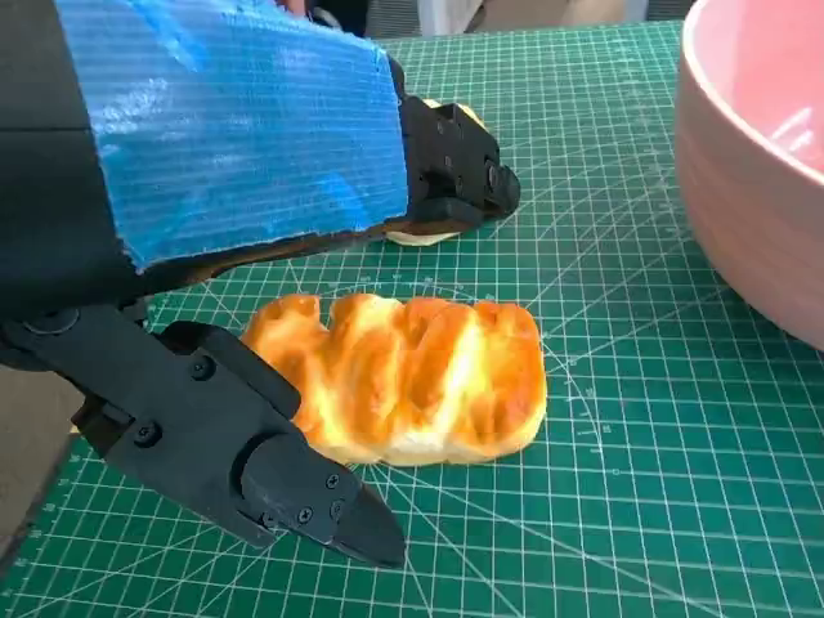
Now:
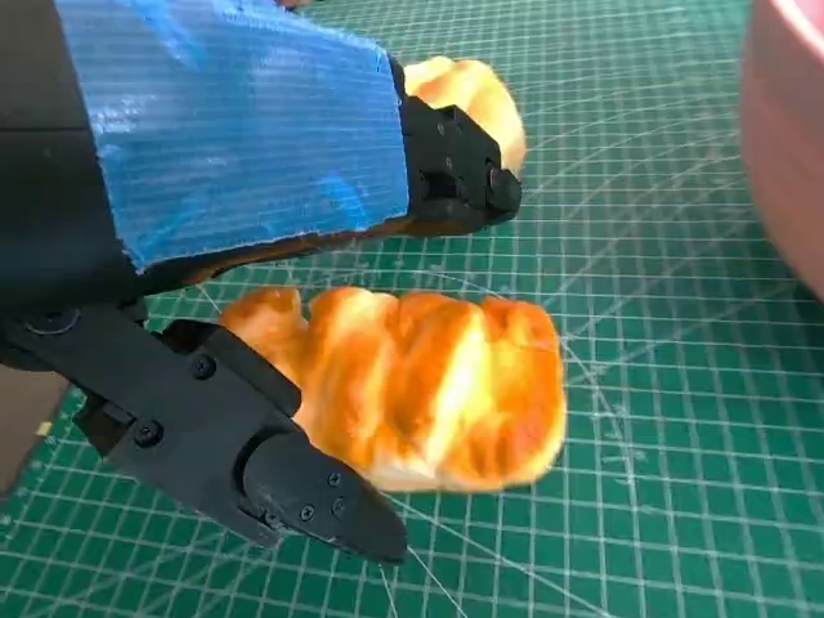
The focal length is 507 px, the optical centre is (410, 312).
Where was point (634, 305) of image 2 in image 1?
[597, 309]
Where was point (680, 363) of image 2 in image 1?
[636, 355]
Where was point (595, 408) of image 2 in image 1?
[569, 393]
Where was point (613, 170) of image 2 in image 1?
[577, 197]
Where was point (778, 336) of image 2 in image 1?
[712, 331]
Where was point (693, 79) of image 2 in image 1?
[641, 120]
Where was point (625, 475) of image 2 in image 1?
[595, 445]
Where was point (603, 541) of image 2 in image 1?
[579, 498]
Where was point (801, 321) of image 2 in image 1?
[730, 318]
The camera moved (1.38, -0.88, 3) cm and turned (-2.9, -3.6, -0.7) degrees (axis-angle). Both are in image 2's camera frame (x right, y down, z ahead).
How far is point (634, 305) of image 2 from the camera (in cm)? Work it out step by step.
Match in image 1: (597, 309)
Lens distortion: small
With the camera's turn undone = (597, 309) rotated by (2.9, 3.6, 0.7) degrees = (635, 285)
Parallax in y = 285 − 305 = -20 px
Pixels from centre = 285 − 312 = -27 px
Depth = (focal length × move down − pixels from centre × move ahead) ÷ parallax = (507 × (-0.88) − (-27) × 3) ÷ (-20) = (-446.16 − (-81)) ÷ (-20) = -365.16 ÷ (-20) = 18.3 cm
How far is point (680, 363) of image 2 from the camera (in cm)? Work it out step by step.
Match in image 1: (636, 355)
Lens distortion: small
With the camera's turn undone = (636, 355) rotated by (2.9, 3.6, 0.7) degrees = (674, 333)
Parallax in y = 333 − 363 = -30 px
Pixels from centre = 333 − 312 = 21 px
Depth = (focal length × move down − pixels from centre × move ahead) ÷ parallax = (507 × (-0.88) − 21 × 3) ÷ (-30) = (-446.16 − 63) ÷ (-30) = -509.16 ÷ (-30) = 17.0 cm
